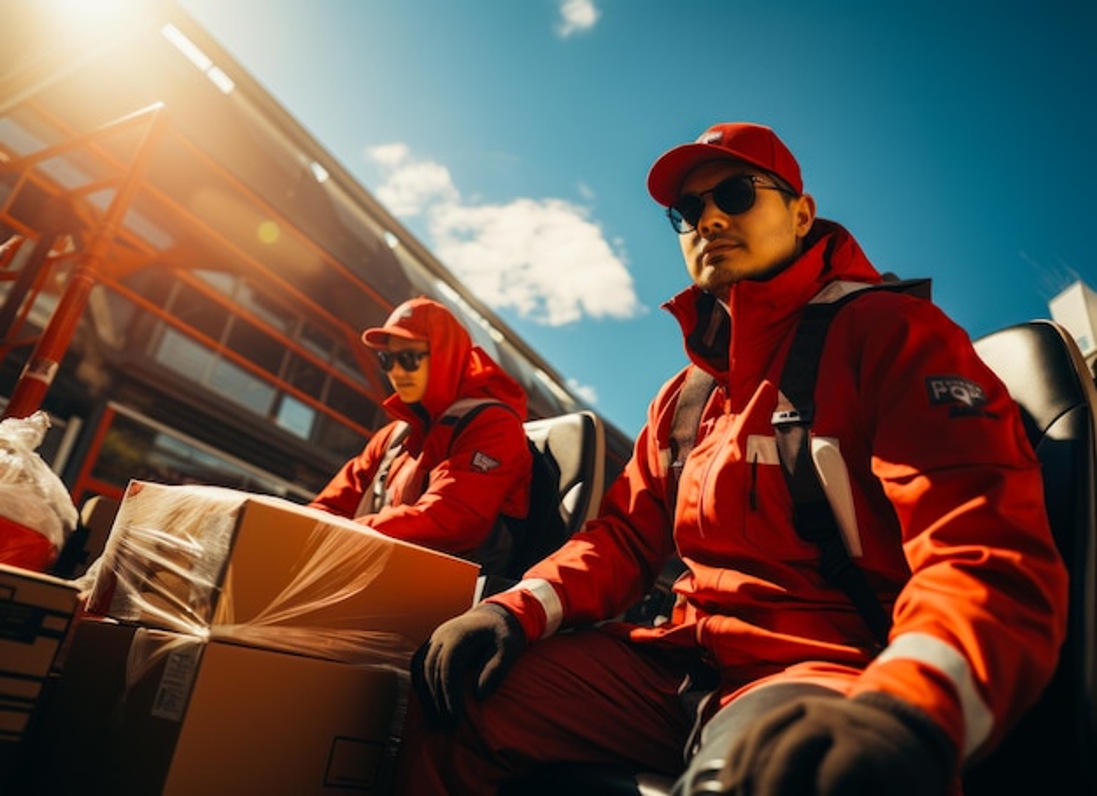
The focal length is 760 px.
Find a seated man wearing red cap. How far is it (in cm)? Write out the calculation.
Position in the image: (438, 442)
Edges: (428, 298), (445, 551)
Apparent span = sqrt((445 - 428)**2 + (551 - 298)**2) = 254 px
Real span ~ 68.2 cm
Depth = focal length * real span / apparent span = 760 * 68.2 / 254 = 204.1 cm
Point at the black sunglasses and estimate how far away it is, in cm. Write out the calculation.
Position in the image: (722, 197)
Edges: (666, 216), (784, 186)
Apparent span = sqrt((784 - 666)**2 + (216 - 186)**2) = 122 px
Real span ~ 19.0 cm
Depth = focal length * real span / apparent span = 760 * 19.0 / 122 = 118.4 cm
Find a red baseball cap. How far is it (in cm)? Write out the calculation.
Position in the image: (724, 148)
Edges: (649, 172), (787, 148)
Apparent span = sqrt((787 - 649)**2 + (172 - 148)**2) = 140 px
Real span ~ 22.6 cm
Depth = focal length * real span / apparent span = 760 * 22.6 / 140 = 122.7 cm
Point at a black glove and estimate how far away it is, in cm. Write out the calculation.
Position in the image: (465, 660)
Edges: (423, 709), (509, 612)
Apparent span = sqrt((509 - 423)**2 + (709 - 612)**2) = 130 px
Real span ~ 15.8 cm
Depth = focal length * real span / apparent span = 760 * 15.8 / 130 = 92.4 cm
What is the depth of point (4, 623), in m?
0.850
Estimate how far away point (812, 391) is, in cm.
97.0
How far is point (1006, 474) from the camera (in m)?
0.739
